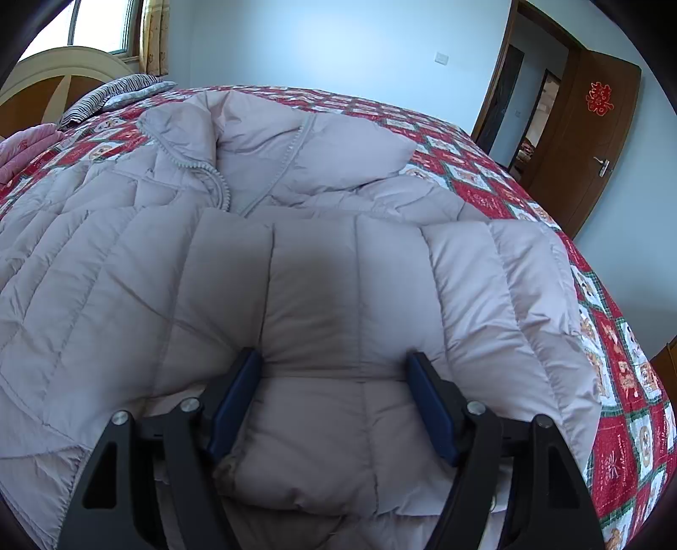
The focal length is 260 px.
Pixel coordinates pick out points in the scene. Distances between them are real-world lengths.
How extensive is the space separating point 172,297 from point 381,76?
2120mm

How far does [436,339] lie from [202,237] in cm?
11.9

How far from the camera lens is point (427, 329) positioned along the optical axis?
0.105 meters

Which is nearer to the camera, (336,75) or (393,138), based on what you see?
(393,138)

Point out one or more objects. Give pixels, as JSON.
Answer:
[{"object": "brown door", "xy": [593, 148]}]

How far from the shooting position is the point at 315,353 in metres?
0.099

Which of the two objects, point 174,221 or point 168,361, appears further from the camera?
point 174,221

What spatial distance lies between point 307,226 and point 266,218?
3.4cm

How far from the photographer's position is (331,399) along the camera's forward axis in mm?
91

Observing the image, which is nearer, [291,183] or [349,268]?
[349,268]

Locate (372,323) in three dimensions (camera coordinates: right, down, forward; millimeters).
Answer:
(17, 14, 103)

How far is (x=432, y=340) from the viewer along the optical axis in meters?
0.103

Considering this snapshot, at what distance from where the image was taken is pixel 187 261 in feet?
0.344

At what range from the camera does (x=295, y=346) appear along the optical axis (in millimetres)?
99

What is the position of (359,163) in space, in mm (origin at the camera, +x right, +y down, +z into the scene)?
(23, -101, 192)

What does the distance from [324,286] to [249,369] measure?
4.7 cm

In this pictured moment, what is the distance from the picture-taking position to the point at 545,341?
9.3 cm

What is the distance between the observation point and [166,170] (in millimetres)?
180
